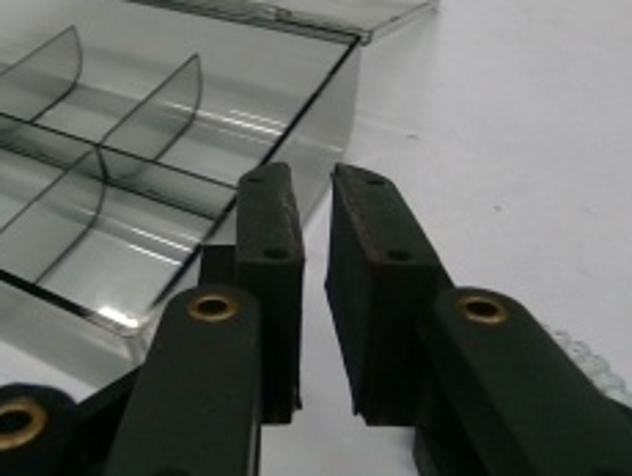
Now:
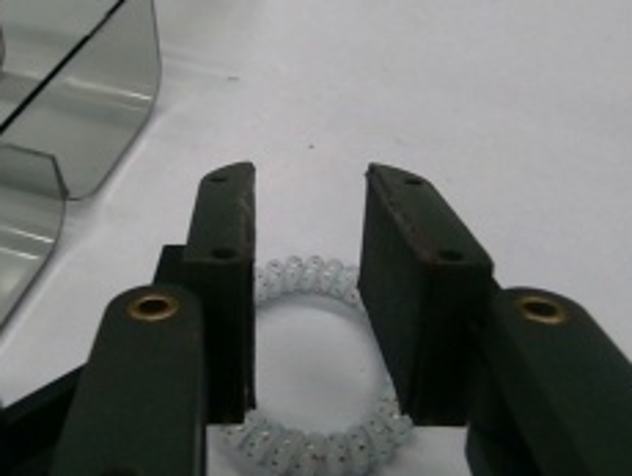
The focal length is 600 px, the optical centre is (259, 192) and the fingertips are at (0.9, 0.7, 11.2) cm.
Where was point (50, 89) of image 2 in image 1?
[287, 144]
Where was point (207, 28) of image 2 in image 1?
[382, 87]
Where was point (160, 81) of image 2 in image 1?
[350, 135]
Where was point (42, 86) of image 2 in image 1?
[281, 141]
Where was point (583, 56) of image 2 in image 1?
out of view
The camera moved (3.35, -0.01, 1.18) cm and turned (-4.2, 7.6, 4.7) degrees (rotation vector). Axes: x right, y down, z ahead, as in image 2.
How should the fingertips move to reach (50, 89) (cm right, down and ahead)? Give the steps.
Same point in image 1: (287, 144)
Lens distortion: small
Without the rotation = (287, 144) rotated by (4.2, -7.6, -4.7) degrees = (201, 100)
Parallax in x = 201 - 50 = 151 px
Pixels from centre = 201 - 259 = -58 px
Depth = (focal length * move right - pixels from centre * move ahead) / parallax = (600 * 3.35 - (-58) * 1.18) / 151 = (2010 - (-68.44)) / 151 = 2078.44 / 151 = 13.8 cm
Right of the camera = (x - centre x) * depth / focal length = (50 - 259) * 13.8 / 600 = -4.8 cm
Down from the camera = (y - centre y) * depth / focal length = (89 - 192) * 13.8 / 600 = -2.4 cm
Offset = (right, down, depth) - fingertips = (-4.8, -2.4, 13.8) - (0.9, 0.7, 11.2) = (-5.7, -3.1, 2.6) cm
Is that point where the fingertips would close? no
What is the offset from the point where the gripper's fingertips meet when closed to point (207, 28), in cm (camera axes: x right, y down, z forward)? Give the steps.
Same point in image 1: (382, 87)
Lens distortion: small
Without the rotation = (382, 87) rotated by (4.2, -7.6, -4.7) degrees = (291, 37)
Parallax in x = 291 - 207 = 84 px
Pixels from centre = 291 - 259 = 32 px
Depth = (focal length * move right - pixels from centre * move ahead) / parallax = (600 * 3.35 - 32 * 1.18) / 84 = (2010 - 37.76) / 84 = 1972.24 / 84 = 23.5 cm
Right of the camera = (x - centre x) * depth / focal length = (207 - 259) * 23.5 / 600 = -2.0 cm
Down from the camera = (y - centre y) * depth / focal length = (28 - 192) * 23.5 / 600 = -6.4 cm
Offset = (right, down, depth) - fingertips = (-2.0, -6.4, 23.5) - (0.9, 0.7, 11.2) = (-2.9, -7.1, 12.3) cm
Is that point where the fingertips would close? no
